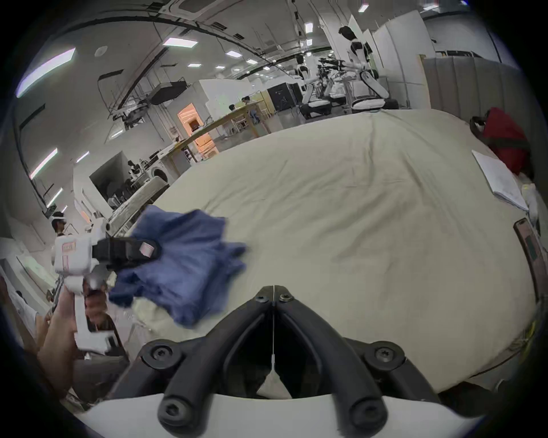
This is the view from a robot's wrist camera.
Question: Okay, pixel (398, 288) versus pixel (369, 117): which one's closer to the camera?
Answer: pixel (398, 288)

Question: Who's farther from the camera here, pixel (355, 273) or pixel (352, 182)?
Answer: pixel (352, 182)

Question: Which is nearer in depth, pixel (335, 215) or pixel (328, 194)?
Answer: pixel (335, 215)

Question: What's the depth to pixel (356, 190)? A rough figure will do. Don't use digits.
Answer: eleven inches

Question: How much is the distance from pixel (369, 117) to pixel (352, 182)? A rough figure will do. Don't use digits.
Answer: twenty-six inches

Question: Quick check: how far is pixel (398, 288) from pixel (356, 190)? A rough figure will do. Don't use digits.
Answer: eight inches

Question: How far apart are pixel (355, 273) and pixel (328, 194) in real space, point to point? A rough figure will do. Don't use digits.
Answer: seven inches

